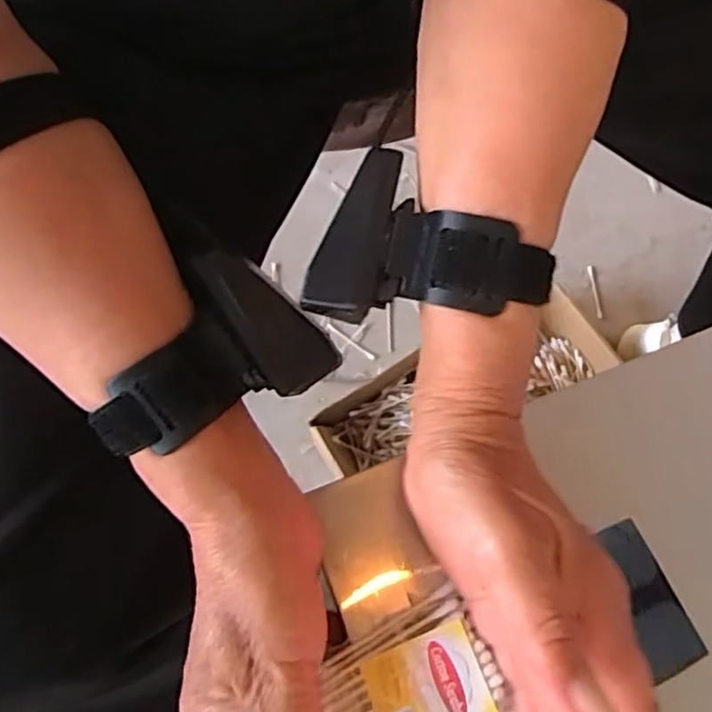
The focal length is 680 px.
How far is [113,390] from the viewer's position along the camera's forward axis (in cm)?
25.7

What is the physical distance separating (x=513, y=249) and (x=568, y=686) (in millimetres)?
141

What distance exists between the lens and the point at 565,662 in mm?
201

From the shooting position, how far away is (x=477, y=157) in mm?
243

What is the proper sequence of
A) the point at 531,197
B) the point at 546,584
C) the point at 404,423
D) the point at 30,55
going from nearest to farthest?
the point at 546,584, the point at 531,197, the point at 30,55, the point at 404,423

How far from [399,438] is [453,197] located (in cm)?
51.9

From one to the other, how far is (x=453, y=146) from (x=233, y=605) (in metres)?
0.187

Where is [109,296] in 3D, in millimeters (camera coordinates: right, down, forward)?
(-92, -23, 258)

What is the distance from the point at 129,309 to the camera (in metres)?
0.262

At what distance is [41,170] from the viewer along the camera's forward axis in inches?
9.85

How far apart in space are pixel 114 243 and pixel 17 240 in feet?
0.107

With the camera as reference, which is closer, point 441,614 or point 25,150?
point 25,150

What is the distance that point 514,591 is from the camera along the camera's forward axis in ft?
0.689

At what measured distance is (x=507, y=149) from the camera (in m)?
0.239

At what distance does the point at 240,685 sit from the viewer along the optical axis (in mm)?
250

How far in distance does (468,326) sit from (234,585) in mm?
128

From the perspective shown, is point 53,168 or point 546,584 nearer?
point 546,584

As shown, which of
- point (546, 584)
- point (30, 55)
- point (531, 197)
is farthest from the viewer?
point (30, 55)

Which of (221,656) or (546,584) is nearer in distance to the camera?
(546,584)

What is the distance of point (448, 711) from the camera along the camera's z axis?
0.871ft

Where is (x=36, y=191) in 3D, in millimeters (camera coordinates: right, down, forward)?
(-115, -60, 249)

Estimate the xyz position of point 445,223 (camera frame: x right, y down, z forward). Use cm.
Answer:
(3.4, -5.0, 25.1)
